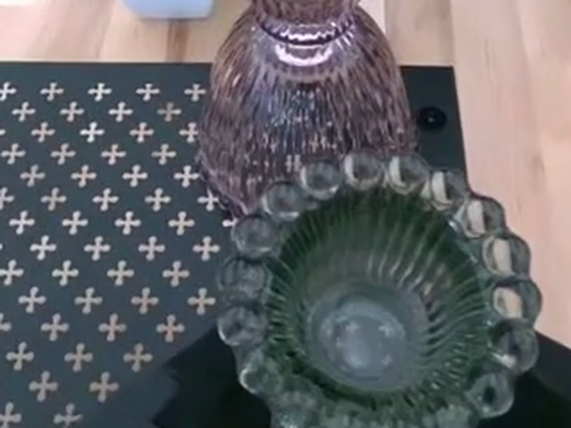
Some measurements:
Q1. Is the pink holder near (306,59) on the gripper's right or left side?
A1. Left, judging by the image.

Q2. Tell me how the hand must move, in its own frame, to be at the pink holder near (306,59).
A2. The gripper should go 1.2 centimeters to the left, 4.6 centimeters up and 3.8 centimeters forward.

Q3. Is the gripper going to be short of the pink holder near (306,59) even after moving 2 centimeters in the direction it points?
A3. yes

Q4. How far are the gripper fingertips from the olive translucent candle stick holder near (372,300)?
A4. Around 3.6 centimeters, I'd say.

